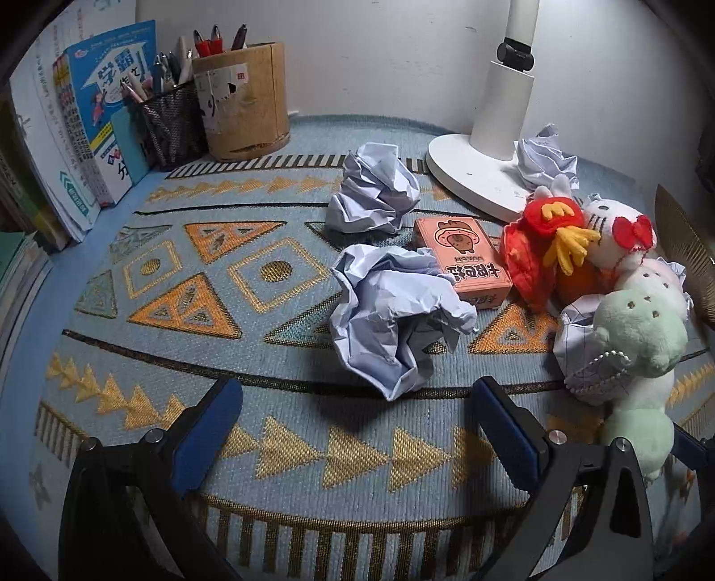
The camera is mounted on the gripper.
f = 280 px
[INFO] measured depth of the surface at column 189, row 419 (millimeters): 72
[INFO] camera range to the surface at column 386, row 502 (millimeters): 86
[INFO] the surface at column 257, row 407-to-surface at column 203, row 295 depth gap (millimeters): 33
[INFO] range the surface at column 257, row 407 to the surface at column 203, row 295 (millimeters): 74
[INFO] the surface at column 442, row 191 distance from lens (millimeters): 205
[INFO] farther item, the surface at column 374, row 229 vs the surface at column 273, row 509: surface at column 374, row 229
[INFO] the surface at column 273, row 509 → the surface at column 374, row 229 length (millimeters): 163
